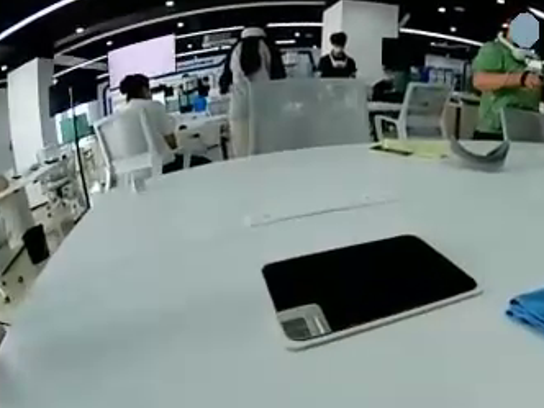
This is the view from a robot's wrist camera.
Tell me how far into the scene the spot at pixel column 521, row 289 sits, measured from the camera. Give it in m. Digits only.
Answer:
0.330
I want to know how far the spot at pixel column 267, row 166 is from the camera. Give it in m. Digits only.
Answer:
1.025
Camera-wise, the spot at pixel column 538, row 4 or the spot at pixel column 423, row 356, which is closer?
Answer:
spot at pixel column 423, row 356
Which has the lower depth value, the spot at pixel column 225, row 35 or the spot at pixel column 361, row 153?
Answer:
spot at pixel column 361, row 153
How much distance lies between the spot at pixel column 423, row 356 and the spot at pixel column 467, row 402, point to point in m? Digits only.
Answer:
0.065
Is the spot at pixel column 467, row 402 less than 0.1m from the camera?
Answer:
no
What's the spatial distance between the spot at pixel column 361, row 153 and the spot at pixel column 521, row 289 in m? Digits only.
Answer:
0.802
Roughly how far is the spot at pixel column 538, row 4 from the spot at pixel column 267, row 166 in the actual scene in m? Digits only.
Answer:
5.824
